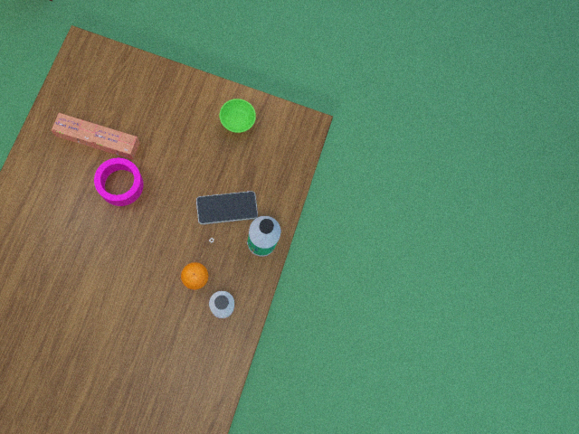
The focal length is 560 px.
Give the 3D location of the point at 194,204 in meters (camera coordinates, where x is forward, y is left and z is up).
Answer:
(1.334, 0.229, 0.029)

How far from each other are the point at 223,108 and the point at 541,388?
5.706ft

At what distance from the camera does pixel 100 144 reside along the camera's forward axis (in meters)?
1.30

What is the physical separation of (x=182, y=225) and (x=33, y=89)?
1376 mm

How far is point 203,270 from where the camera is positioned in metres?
1.25

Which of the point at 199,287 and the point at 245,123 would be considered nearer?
the point at 199,287

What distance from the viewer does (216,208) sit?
1329mm

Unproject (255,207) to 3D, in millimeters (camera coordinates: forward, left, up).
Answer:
(1339, 82, 23)

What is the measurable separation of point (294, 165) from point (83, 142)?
50.7 cm

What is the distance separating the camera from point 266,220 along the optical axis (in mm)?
1151

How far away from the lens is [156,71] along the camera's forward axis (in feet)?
4.60

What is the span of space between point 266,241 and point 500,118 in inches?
67.38

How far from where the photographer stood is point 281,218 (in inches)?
53.08

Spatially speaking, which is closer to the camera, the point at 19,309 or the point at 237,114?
the point at 19,309

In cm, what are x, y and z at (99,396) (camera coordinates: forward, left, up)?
(121.5, 41.4, -39.3)

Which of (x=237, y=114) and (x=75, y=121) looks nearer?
(x=75, y=121)

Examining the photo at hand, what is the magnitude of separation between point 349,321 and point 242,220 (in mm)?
1029

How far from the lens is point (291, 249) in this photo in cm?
225.4

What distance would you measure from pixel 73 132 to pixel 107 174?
4.84 inches

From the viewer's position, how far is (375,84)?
2462 mm

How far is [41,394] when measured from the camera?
120.3 centimetres
